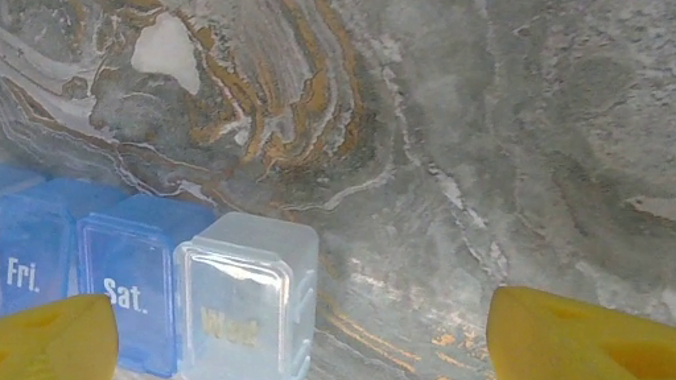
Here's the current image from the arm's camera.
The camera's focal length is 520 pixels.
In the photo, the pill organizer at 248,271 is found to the left of the gripper.
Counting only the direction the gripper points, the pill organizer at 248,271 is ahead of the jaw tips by 16 mm.
